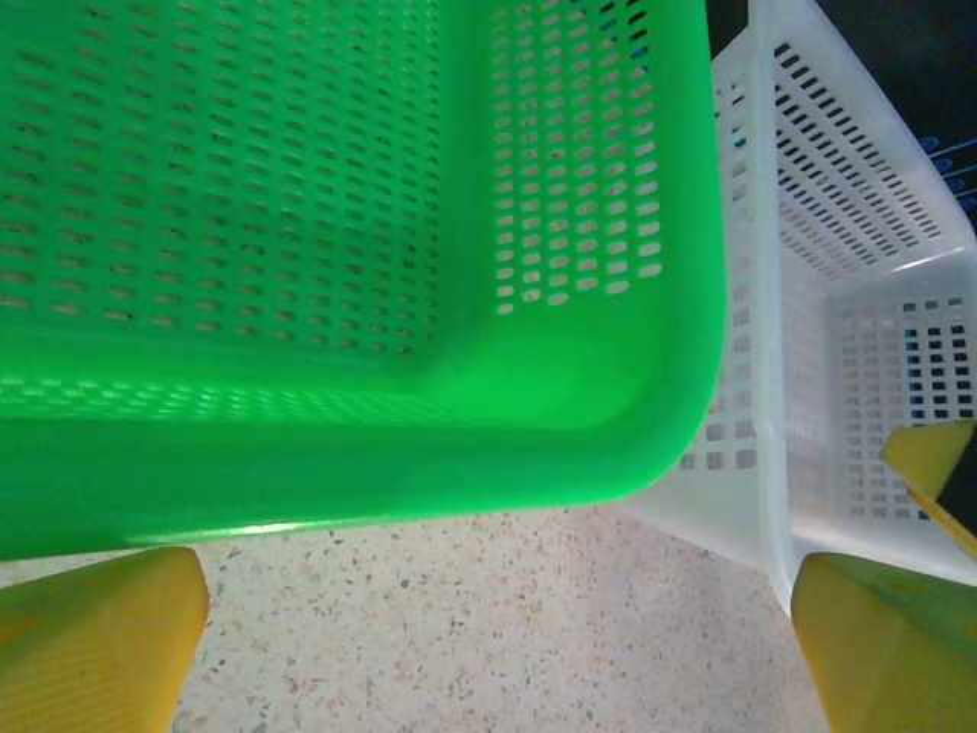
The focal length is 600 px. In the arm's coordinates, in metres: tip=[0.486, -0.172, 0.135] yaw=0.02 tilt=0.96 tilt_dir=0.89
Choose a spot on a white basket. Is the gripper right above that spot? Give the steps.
White basket: at (825, 229)
Spot straight below the gripper: (234, 535)
Gap right in the picture ≈ 0.368 m
Gap up in the picture ≈ 0.193 m
Picture right, in the arm's axes = (cos(yaw), sin(yaw)) = (cos(0.02), sin(0.02)) = (1.000, 0.020)
Picture up, in the arm's axes = (-sin(yaw), cos(yaw)) = (-0.020, 1.000)
Move = gap right × picture right + gap up × picture up = 0.368 × (1.000, 0.020) + 0.193 × (-0.020, 1.000) = (0.364, 0.200) m
Goal = tip + move = (0.486, -0.172) + (0.364, 0.200) = (0.850, 0.028) m
Length of the move = √(0.364² + 0.200²) = 0.415 m
Lined up (within 0.02 m)? 0.415 ≥ 0.02, so no
